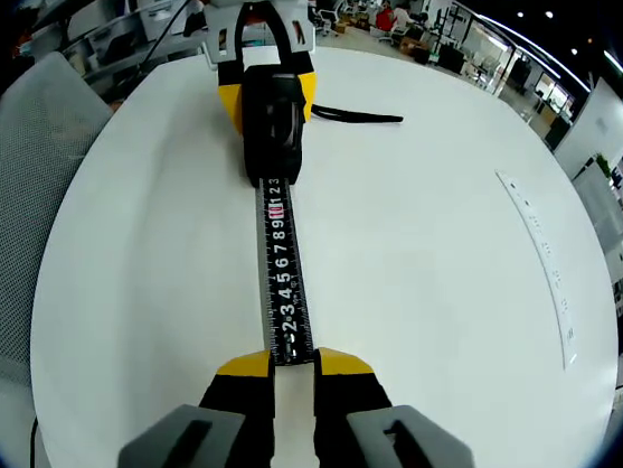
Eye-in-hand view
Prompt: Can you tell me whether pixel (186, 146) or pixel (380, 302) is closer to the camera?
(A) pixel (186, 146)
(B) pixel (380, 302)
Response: (B)

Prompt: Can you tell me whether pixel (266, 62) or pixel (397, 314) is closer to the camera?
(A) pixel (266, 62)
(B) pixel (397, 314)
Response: (B)

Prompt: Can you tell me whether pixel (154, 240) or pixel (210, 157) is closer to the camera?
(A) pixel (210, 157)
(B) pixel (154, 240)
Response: (B)

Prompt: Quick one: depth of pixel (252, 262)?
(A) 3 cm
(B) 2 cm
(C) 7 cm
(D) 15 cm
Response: (D)

